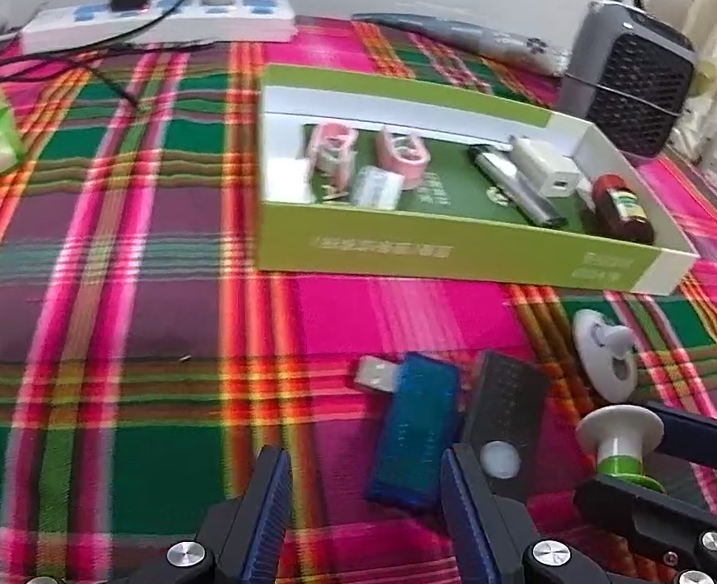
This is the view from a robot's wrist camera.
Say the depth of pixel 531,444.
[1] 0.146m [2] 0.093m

1

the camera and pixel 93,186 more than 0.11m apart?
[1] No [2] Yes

2

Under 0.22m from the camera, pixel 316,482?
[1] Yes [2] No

1

